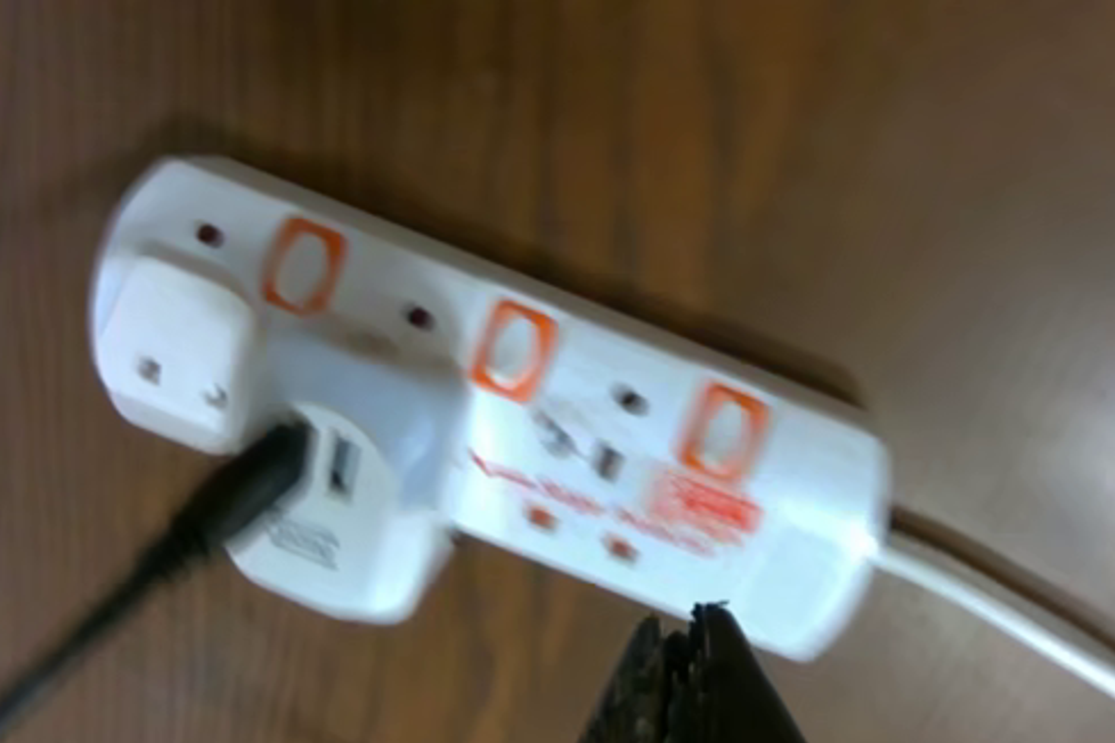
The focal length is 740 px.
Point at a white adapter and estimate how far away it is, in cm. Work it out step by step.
Location: (539, 429)
Endpoints: (92, 315), (853, 610)
Span in the image = √((853 - 92)² + (610 - 315)²) = 816 px
True span ≈ 20.4 cm
Depth = focal length · true span / span in the image = 740 · 20.4 / 816 = 18.5 cm
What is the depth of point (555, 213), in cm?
18.5
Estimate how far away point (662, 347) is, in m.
0.178
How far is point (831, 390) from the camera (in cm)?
19.1
